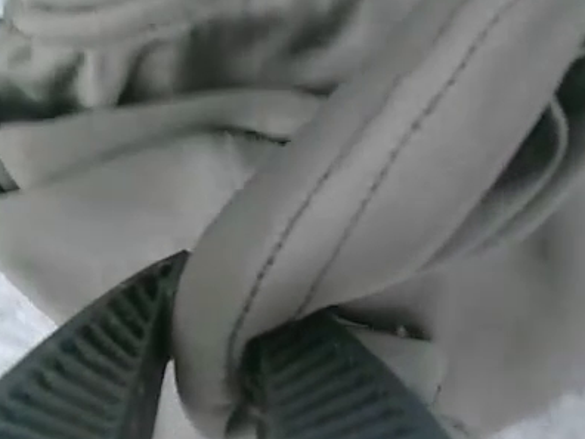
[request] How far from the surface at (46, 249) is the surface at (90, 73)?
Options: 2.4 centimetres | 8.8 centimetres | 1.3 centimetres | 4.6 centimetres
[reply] 4.6 centimetres
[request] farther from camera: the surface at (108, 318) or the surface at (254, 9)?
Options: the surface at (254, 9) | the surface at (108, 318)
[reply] the surface at (254, 9)
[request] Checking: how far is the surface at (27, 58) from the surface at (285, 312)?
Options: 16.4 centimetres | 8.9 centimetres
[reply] 8.9 centimetres
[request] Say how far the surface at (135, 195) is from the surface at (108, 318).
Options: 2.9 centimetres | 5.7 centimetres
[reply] 5.7 centimetres
